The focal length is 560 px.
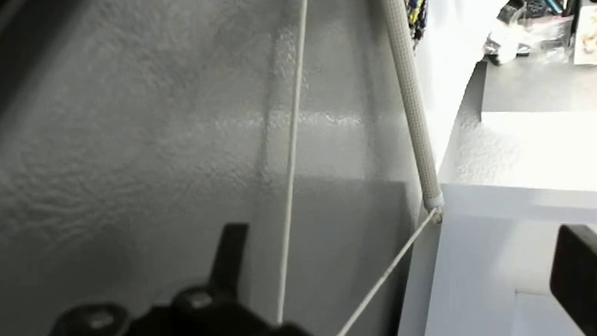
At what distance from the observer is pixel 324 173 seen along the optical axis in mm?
278

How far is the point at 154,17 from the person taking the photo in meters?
0.158

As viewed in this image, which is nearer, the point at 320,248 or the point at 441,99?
the point at 320,248

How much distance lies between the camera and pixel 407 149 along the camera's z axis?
429 mm

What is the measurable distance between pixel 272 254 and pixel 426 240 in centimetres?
23.6

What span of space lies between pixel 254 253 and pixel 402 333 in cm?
22.5

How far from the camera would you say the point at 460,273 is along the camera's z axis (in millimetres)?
409

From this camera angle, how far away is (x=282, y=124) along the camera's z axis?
23.2 centimetres

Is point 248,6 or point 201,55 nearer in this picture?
point 201,55

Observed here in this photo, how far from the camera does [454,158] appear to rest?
847 millimetres

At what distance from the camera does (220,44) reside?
7.39 inches

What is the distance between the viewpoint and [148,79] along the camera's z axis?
0.157 metres

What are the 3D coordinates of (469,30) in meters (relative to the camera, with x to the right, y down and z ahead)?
(0.156, -0.126, 0.518)

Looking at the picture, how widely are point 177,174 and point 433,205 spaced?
0.297 metres

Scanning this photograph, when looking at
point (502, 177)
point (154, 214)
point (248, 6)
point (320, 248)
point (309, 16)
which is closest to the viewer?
point (154, 214)

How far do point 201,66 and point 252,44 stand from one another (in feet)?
0.107

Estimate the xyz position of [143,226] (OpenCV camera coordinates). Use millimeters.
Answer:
(-44, 17, 160)

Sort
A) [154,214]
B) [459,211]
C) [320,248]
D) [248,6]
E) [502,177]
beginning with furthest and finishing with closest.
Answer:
1. [502,177]
2. [459,211]
3. [320,248]
4. [248,6]
5. [154,214]

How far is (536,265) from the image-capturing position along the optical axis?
39.2cm

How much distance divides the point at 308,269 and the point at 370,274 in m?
0.106

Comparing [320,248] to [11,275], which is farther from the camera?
[320,248]

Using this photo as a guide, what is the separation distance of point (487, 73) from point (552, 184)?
228 millimetres

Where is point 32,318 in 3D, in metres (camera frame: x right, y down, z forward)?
(-0.061, 0.035, 0.127)
